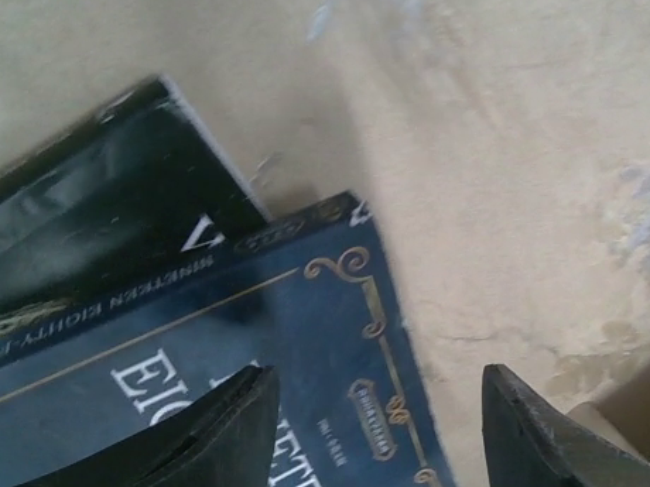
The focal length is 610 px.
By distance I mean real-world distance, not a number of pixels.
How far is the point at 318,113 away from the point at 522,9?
71mm

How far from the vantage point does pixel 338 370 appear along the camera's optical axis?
0.591 feet

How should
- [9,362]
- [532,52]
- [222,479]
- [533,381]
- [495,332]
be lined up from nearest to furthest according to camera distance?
[222,479], [9,362], [532,52], [495,332], [533,381]

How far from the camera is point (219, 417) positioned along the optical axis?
0.354ft

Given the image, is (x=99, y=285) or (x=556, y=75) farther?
(x=556, y=75)

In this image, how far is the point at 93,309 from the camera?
0.16 m

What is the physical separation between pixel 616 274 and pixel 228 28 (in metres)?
0.19

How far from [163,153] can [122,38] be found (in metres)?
0.03

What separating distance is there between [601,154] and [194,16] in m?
0.15

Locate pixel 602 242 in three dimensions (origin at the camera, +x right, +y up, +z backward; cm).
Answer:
(11.7, 0.1, -24.2)

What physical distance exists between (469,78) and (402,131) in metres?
0.03

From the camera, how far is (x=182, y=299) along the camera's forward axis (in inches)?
6.18

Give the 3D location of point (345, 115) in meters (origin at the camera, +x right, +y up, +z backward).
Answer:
(0.007, 0.038, -0.182)

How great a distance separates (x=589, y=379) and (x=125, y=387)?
0.22 meters

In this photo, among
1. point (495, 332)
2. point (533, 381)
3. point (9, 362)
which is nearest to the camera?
point (9, 362)

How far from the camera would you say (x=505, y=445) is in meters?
0.11

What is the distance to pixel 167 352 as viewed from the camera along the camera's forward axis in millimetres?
161

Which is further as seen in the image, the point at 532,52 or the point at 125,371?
the point at 532,52

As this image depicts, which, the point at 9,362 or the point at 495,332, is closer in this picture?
the point at 9,362

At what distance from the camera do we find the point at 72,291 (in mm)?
162

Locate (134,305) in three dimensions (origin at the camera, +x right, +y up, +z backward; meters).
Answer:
(-0.046, -0.016, -0.157)

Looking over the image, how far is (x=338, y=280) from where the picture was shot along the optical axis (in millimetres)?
166

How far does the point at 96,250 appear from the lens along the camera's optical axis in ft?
0.53
